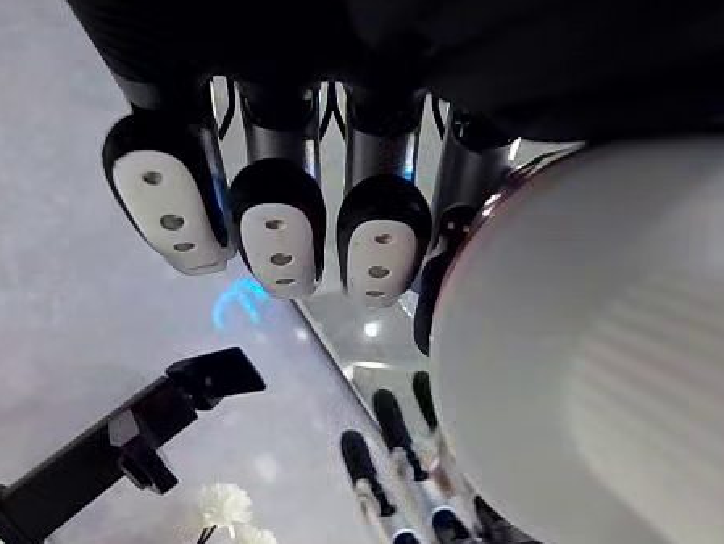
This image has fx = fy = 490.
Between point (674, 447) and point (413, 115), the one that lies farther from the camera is point (413, 115).
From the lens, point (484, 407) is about 0.09 m away.
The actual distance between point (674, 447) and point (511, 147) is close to 0.06 m.
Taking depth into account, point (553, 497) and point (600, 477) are 0.01 m apart.
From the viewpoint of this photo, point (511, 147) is 0.09 m away.
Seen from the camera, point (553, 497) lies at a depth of 0.09 m.
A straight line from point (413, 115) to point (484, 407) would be 0.06 m long.
